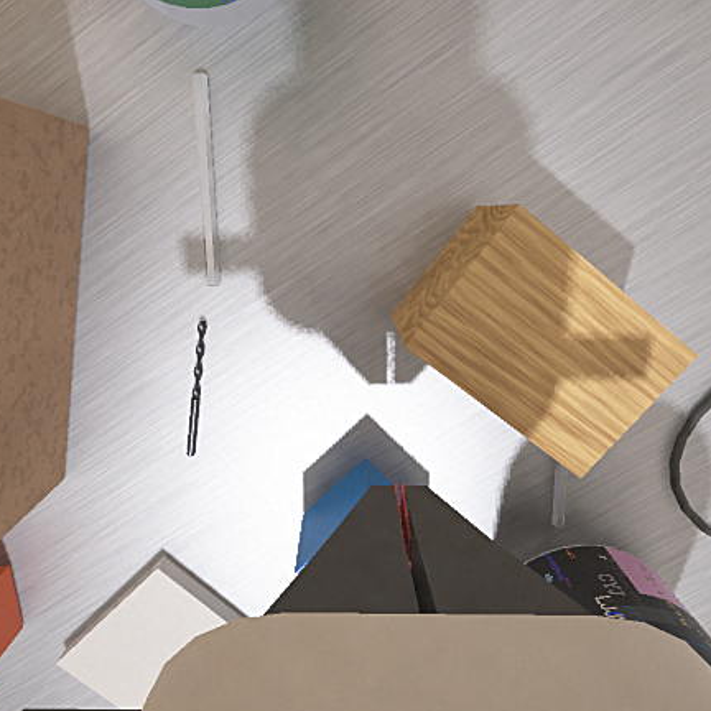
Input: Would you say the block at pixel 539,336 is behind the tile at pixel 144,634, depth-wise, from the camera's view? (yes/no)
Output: no
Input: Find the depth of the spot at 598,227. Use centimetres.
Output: Maybe 16.9 cm.
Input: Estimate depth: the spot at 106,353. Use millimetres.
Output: It's roughly 177 mm from the lens.
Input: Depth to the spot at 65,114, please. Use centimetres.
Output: I'd say 15.7 cm.
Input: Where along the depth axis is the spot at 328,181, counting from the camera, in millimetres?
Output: Estimated at 164 mm.
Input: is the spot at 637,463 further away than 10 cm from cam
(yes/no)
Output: yes
